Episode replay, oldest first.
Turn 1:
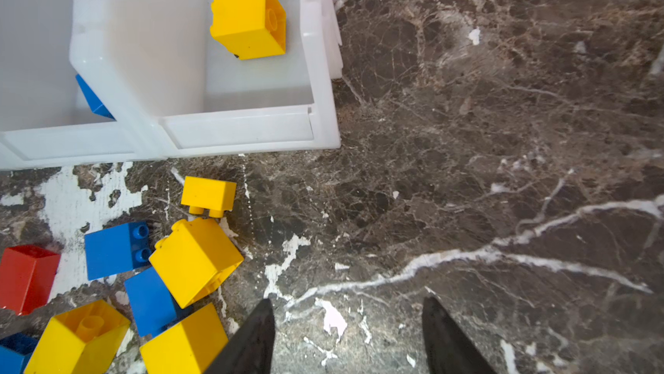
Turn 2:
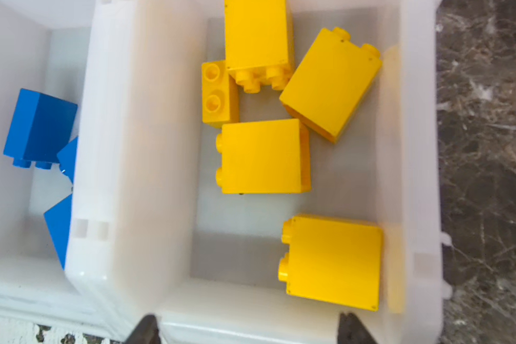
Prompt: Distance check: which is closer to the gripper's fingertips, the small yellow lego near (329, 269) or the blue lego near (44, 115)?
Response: small yellow lego

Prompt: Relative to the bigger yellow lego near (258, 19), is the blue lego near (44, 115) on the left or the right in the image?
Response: left

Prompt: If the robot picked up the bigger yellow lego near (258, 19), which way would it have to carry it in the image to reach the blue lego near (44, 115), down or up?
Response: down

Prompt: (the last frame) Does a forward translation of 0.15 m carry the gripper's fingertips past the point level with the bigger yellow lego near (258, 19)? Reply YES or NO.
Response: YES

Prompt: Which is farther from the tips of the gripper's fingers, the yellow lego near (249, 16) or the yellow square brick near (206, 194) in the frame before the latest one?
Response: yellow lego

